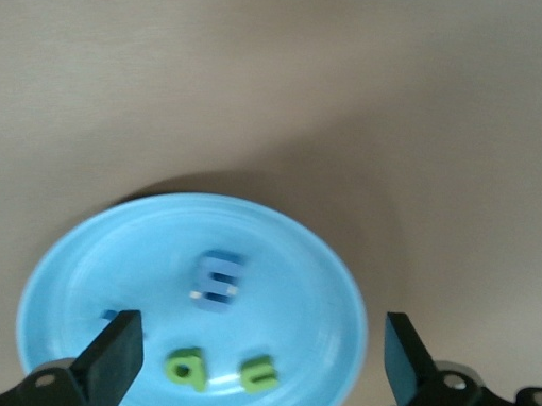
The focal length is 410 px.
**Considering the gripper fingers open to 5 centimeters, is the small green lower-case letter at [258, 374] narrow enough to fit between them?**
yes

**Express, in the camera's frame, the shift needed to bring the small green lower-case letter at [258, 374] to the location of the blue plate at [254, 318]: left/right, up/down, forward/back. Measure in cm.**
0 to the left, 4 up, 1 back

